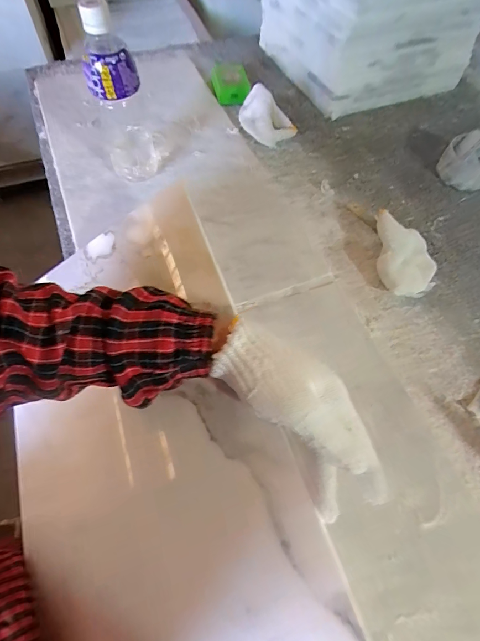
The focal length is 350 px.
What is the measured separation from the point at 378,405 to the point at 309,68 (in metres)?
0.610

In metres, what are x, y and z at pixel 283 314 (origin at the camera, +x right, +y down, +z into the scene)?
(0.054, -0.007, 0.432)

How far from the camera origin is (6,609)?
0.293 metres

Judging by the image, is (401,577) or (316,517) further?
(401,577)

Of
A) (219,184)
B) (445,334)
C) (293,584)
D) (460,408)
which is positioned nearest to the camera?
(293,584)

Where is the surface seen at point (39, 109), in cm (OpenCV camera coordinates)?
(-36.6, -38.5, 64.5)

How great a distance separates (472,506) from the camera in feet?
1.117

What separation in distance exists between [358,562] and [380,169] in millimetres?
552

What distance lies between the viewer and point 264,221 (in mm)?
521

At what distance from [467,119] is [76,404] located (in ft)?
2.692

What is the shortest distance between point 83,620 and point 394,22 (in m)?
0.870

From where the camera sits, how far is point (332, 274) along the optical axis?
471 mm

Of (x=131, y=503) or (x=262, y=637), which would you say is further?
(x=131, y=503)

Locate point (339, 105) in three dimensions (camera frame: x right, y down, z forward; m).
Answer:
(0.184, -0.399, 0.655)

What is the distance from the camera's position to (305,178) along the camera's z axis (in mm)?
562

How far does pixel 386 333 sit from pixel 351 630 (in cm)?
29.6

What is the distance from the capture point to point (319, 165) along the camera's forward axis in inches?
22.91

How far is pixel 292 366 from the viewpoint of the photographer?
0.806 feet

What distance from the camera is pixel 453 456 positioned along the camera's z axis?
14.38 inches

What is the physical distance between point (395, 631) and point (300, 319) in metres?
0.294

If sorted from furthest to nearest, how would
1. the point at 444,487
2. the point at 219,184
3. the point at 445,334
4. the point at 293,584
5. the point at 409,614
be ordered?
the point at 219,184 > the point at 445,334 > the point at 444,487 > the point at 409,614 > the point at 293,584

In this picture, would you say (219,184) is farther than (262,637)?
Yes

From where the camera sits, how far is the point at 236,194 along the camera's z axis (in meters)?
0.538
